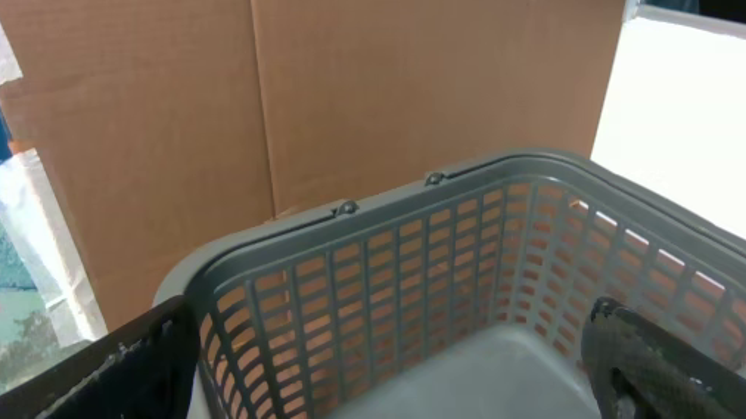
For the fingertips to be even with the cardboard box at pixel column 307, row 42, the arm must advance 0.41 metres.
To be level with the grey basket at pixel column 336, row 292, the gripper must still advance 0.26 metres.
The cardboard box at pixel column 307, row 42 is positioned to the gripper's left.
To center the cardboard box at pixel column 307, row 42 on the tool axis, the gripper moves 0.08 metres left and 0.04 metres down.
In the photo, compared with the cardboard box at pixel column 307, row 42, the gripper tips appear lower.
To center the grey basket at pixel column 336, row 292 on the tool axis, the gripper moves 0.05 metres left and 0.23 metres down.
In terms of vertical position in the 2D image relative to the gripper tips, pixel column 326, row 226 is further up.
